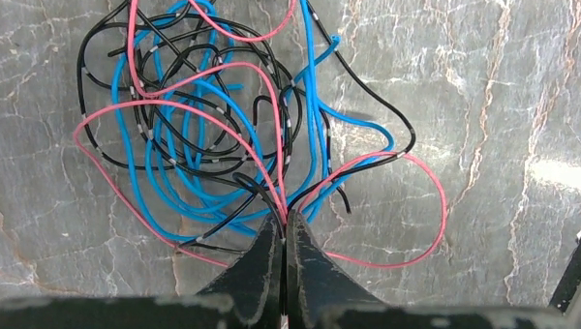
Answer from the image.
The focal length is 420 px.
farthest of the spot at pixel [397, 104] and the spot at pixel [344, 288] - The spot at pixel [397, 104].
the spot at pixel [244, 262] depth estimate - 9.7 centimeters.
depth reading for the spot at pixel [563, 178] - 18.2 centimeters.
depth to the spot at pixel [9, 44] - 14.9 centimeters.
